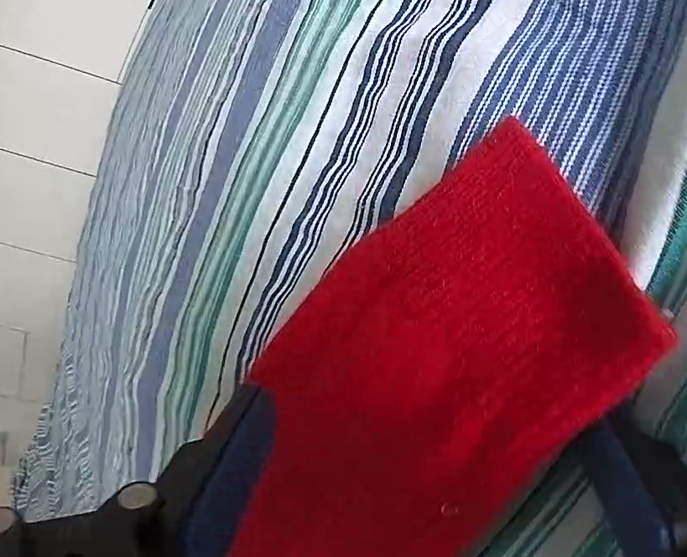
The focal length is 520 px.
**For my depth test, please say which of the spot at pixel 136,355 and the spot at pixel 35,9 is the farther object.
a: the spot at pixel 35,9
b: the spot at pixel 136,355**
a

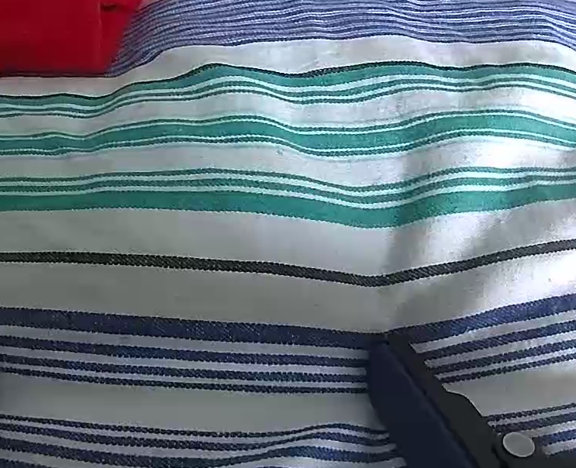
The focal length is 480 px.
**For my depth test, please say which of the spot at pixel 439,145 and the spot at pixel 313,314 is the farther object.
a: the spot at pixel 439,145
b: the spot at pixel 313,314**
a

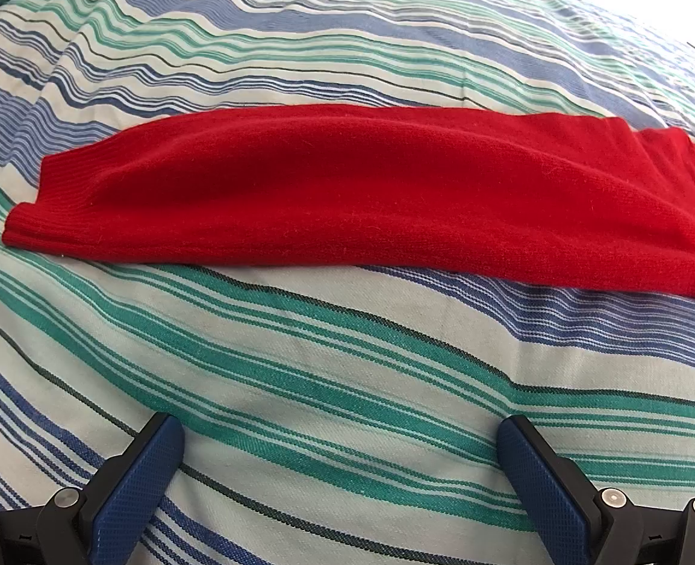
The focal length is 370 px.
**For my depth test, please say which of the spot at pixel 213,69 and the spot at pixel 314,447 is the farther object.
a: the spot at pixel 314,447
b: the spot at pixel 213,69**
b

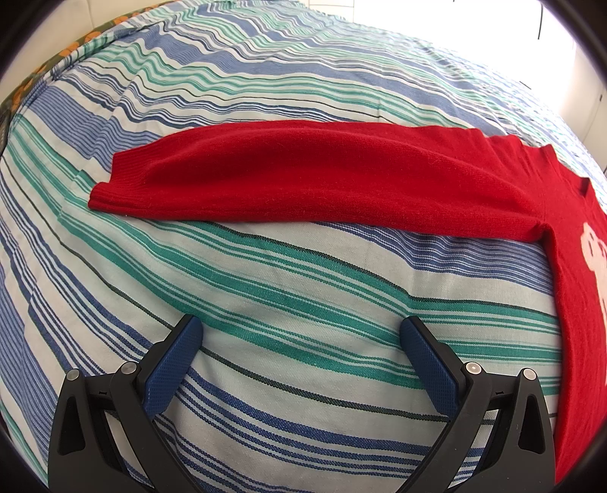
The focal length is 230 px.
**For my depth test, please say which of the spot at pixel 344,263 and the spot at pixel 220,388 is the farther object.
a: the spot at pixel 344,263
b: the spot at pixel 220,388**
a

